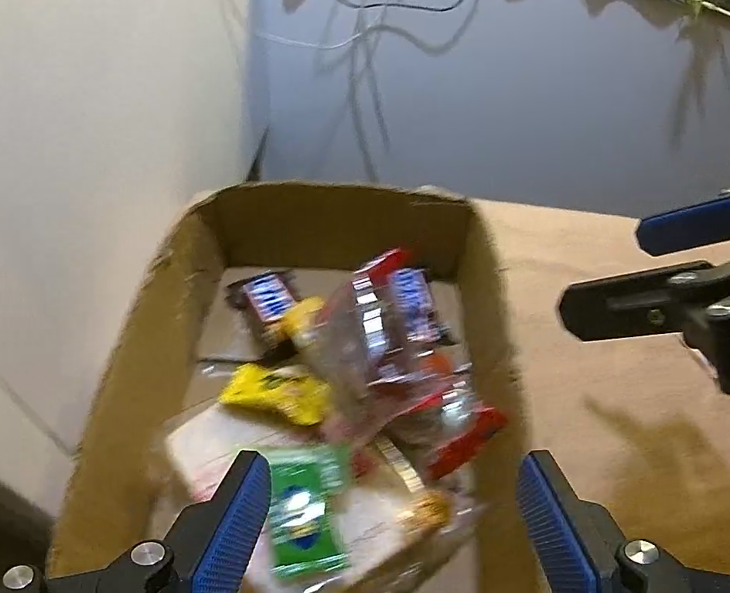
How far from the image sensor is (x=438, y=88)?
2.213 feet

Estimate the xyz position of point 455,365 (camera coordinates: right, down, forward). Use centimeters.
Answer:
(4.9, 3.7, 25.2)

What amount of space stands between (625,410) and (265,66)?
656 mm

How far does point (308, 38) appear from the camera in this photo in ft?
2.038

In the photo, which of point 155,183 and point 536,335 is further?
point 155,183

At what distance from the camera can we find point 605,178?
30.07 inches

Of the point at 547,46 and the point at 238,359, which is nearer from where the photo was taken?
the point at 238,359

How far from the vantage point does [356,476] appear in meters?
0.176

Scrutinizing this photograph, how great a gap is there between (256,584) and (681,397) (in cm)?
26.0

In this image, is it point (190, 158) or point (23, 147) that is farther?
point (190, 158)

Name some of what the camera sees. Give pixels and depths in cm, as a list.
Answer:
- table (673, 494): 19.9 cm
- green packet (305, 513): 15.2 cm
- open cardboard box (493, 316): 22.0 cm
- yellow packet (280, 393): 19.3 cm

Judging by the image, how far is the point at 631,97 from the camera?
0.647 metres

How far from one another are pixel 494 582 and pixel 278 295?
176 millimetres

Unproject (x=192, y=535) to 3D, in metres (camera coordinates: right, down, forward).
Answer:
(-0.034, 0.045, 0.079)

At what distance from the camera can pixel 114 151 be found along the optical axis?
0.875ft

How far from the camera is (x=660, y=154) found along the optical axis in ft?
2.336

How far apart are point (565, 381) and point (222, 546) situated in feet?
0.733

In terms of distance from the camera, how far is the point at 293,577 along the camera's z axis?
5.64 inches
